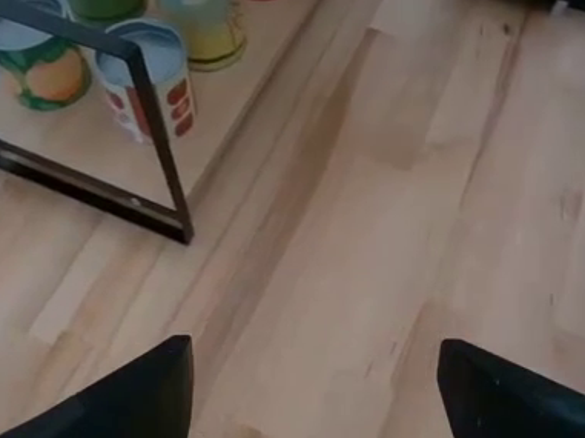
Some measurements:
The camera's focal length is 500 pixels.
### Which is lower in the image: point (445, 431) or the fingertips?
point (445, 431)

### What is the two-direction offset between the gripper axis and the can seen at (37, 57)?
0.18 m to the left, then 0.08 m up

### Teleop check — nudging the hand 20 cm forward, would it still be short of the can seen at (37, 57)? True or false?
true

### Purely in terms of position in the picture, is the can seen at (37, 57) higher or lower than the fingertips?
higher

